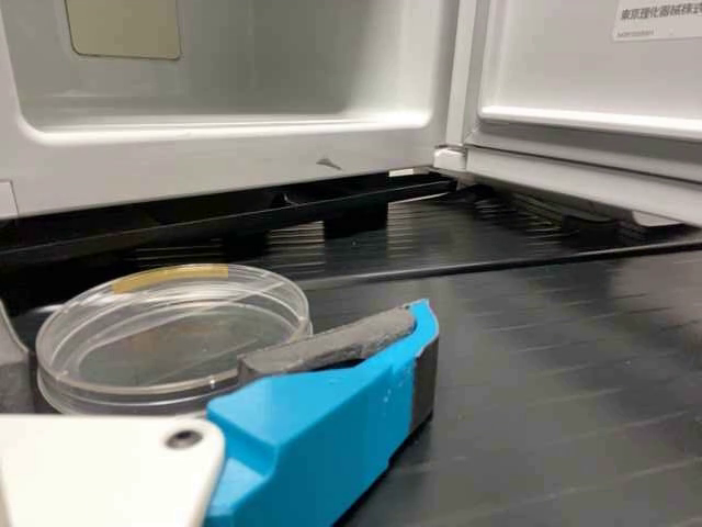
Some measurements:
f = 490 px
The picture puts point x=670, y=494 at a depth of 13.4 cm.
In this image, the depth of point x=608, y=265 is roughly 29.2 cm.
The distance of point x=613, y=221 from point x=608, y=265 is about 9.7 cm.
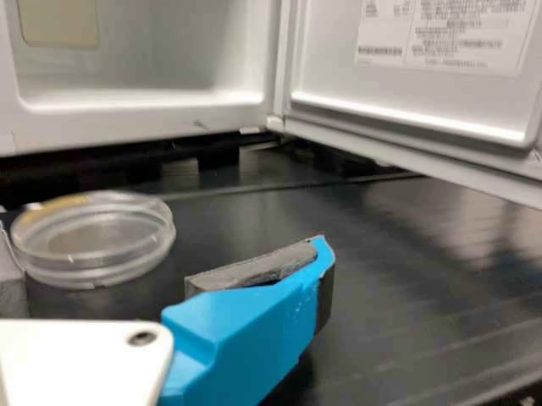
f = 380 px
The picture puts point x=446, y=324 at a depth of 19.8 cm.
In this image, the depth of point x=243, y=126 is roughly 47.3 cm.
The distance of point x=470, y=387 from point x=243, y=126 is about 37.5 cm.
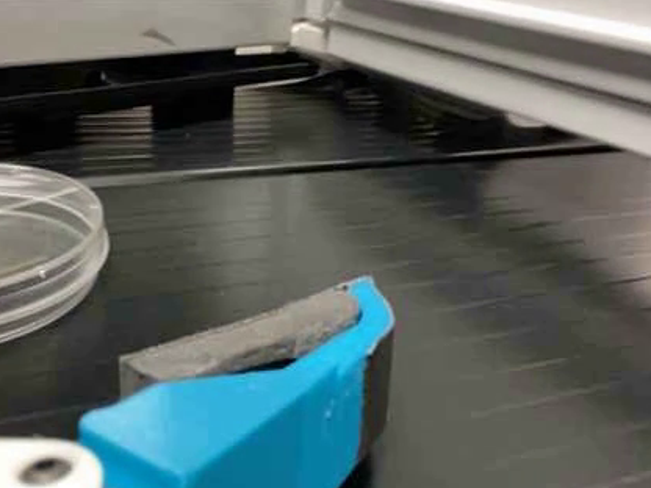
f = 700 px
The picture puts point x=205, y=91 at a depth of 40.4 cm.
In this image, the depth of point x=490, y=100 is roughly 35.2 cm.
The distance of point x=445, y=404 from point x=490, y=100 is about 20.3 cm.
